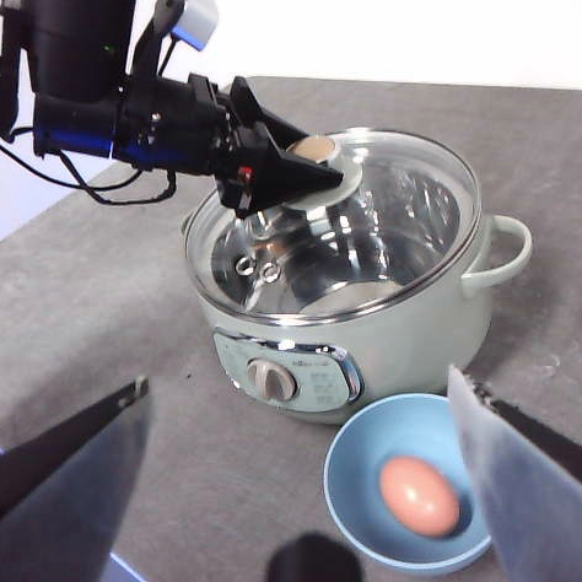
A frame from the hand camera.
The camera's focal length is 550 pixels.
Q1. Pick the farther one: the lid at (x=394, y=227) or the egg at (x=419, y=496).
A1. The lid

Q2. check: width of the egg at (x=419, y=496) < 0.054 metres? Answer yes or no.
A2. Yes

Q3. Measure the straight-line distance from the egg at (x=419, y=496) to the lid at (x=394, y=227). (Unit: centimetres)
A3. 24.9 centimetres

